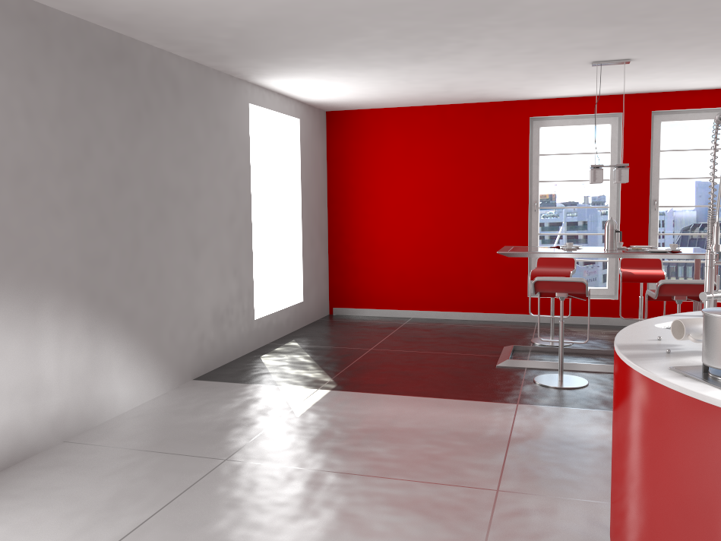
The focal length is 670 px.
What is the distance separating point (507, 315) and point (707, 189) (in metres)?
2.59

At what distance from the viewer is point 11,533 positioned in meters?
2.95

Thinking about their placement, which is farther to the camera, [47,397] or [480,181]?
[480,181]

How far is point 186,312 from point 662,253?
12.6 feet

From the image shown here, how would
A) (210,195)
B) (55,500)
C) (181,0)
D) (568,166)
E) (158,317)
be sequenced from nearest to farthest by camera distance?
(55,500) < (181,0) < (158,317) < (210,195) < (568,166)

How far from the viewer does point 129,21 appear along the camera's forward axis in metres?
4.27

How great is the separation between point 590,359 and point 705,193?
2768 millimetres

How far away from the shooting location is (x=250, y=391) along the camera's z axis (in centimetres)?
517

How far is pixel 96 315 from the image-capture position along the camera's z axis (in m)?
4.37

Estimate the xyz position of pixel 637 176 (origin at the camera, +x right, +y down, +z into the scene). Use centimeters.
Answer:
(308, -105, 755)

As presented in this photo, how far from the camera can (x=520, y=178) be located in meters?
7.91

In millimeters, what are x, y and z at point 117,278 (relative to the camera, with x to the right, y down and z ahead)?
(-1657, 54, 4572)

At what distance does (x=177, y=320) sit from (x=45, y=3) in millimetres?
2442

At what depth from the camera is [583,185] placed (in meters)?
7.84

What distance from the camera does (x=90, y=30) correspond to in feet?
14.0

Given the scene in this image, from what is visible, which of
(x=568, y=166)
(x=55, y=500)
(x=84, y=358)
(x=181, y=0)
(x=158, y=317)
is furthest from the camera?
(x=568, y=166)

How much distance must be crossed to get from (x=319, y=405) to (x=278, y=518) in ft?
5.70

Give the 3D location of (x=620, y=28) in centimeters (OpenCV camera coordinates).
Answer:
(178, -166, 464)

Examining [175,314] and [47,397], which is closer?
[47,397]

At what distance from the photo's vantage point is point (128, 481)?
3.50m

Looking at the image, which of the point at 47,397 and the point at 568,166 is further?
the point at 568,166

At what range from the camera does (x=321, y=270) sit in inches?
333

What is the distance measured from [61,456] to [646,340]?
10.5 ft
